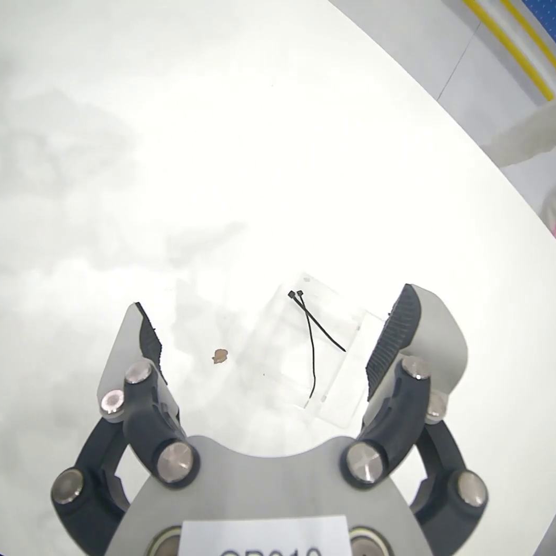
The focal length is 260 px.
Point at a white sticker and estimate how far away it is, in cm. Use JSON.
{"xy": [325, 535], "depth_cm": 4.8}
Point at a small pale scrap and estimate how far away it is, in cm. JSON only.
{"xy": [222, 354], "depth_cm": 21.8}
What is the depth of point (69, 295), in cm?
19.4
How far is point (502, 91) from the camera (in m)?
1.185
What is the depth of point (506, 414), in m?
0.293
